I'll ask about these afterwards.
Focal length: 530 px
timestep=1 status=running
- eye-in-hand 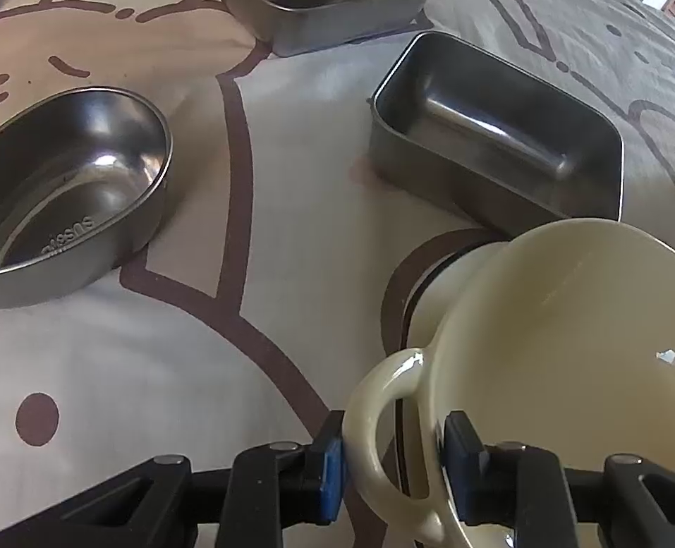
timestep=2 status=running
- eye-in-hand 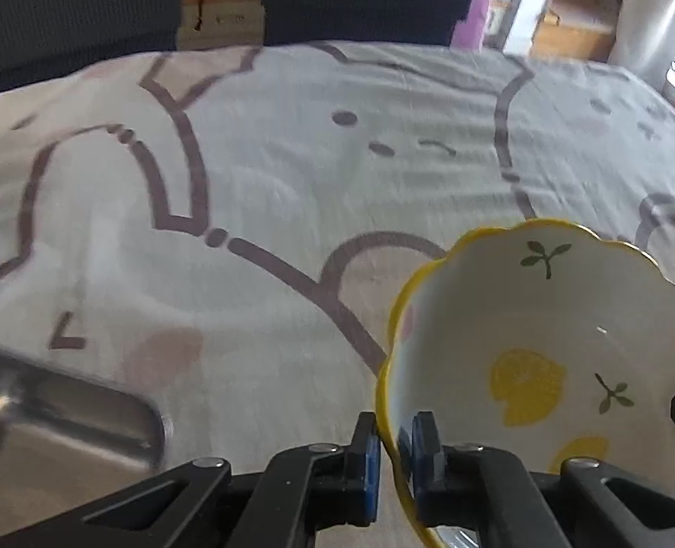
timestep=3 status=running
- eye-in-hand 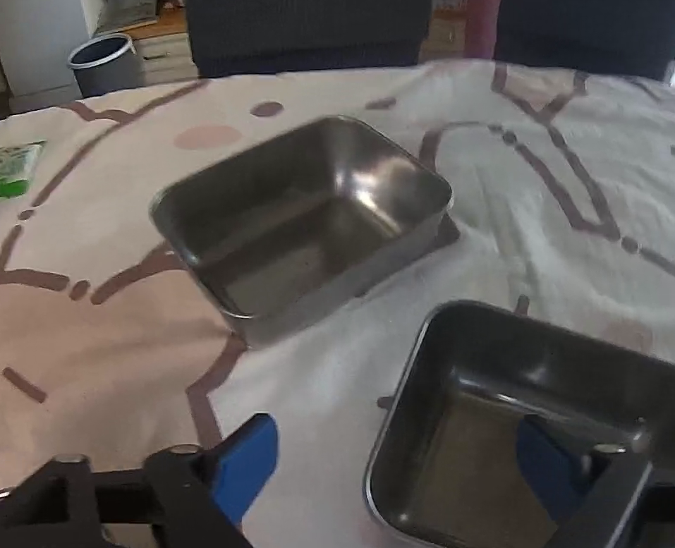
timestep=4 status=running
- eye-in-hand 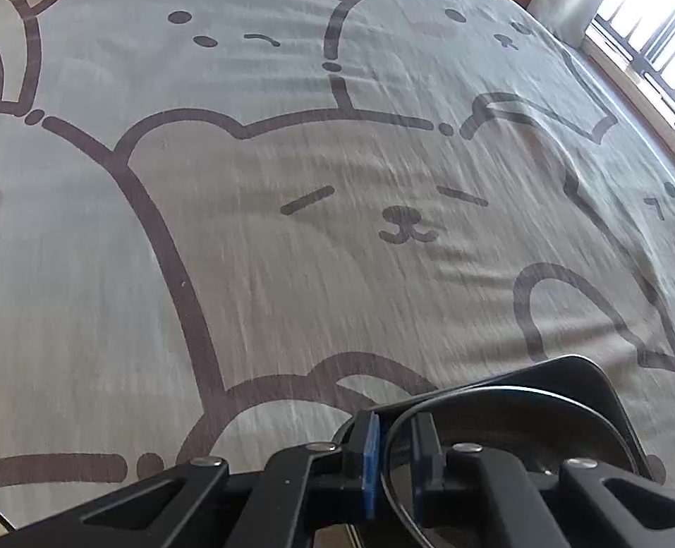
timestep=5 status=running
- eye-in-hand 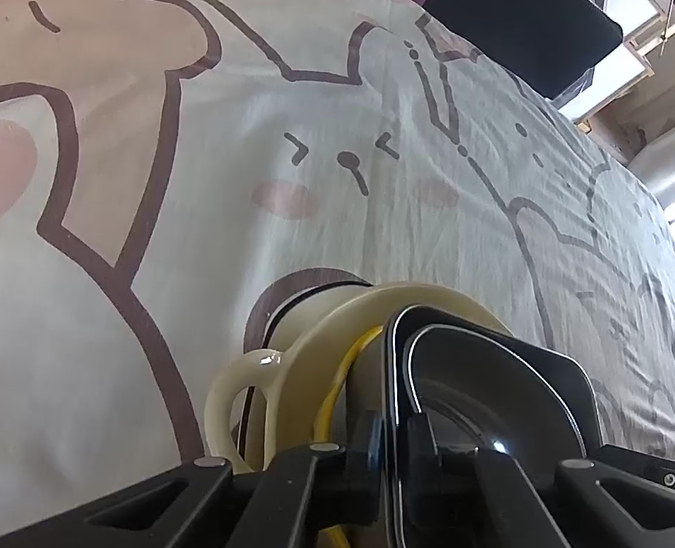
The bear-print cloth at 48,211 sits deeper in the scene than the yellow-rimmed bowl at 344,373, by 3.1 centimetres.
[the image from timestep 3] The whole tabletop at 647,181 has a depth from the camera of 34.7 centimetres.
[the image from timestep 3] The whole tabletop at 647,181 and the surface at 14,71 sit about 224.8 centimetres from each other.
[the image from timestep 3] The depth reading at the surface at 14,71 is 175.6 centimetres.
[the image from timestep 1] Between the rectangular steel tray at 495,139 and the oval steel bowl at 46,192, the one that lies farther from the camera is the rectangular steel tray.
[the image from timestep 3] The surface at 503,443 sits 22.4 centimetres from the camera.
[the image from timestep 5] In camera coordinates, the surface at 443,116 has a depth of 48.2 centimetres.
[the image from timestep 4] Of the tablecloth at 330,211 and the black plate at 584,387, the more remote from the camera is the tablecloth.
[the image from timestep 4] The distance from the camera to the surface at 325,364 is 24.2 centimetres.
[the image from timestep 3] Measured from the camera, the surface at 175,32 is 174.8 centimetres away.
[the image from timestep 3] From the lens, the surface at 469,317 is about 22.5 centimetres away.
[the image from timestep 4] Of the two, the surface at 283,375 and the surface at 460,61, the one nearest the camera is the surface at 283,375.
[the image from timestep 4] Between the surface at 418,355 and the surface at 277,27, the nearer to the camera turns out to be the surface at 418,355.
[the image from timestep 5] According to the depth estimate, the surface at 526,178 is 52.1 centimetres from the camera.
